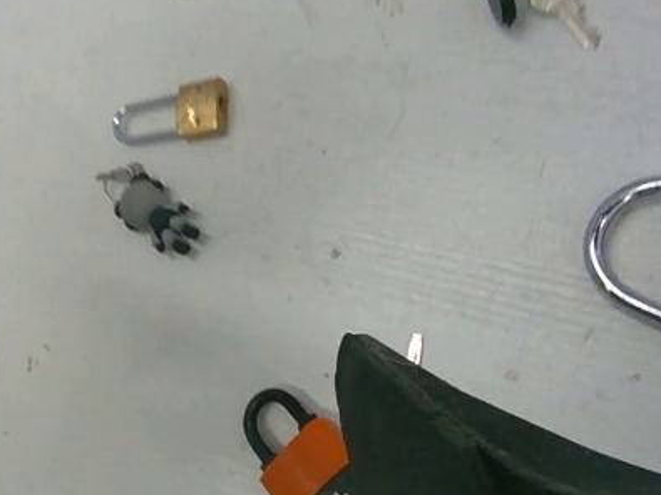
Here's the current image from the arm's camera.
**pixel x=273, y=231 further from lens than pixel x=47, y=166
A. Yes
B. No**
B. No

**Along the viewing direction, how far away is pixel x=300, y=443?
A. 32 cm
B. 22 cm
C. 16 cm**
A. 32 cm

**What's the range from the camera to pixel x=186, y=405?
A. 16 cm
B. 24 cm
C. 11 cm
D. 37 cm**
D. 37 cm

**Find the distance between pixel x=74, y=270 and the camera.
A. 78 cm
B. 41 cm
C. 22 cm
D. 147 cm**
B. 41 cm

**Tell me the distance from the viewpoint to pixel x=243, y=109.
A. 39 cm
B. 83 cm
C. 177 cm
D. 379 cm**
A. 39 cm

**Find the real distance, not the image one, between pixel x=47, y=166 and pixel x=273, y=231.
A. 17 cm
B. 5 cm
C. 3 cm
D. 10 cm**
A. 17 cm

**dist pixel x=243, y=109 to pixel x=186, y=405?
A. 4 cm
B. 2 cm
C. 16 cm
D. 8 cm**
C. 16 cm

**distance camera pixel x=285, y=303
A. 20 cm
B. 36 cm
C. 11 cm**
B. 36 cm

